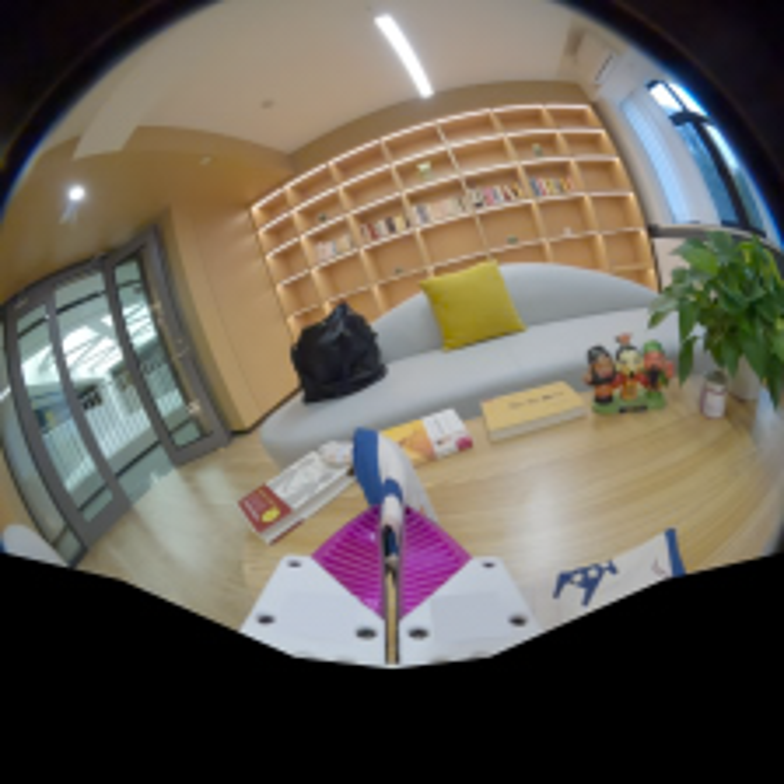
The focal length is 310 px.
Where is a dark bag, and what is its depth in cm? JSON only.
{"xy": [337, 355], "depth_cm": 119.5}
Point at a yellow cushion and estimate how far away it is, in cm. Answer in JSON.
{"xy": [470, 306], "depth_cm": 136.2}
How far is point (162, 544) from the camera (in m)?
1.21
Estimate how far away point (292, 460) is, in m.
1.10
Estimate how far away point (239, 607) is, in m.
0.79
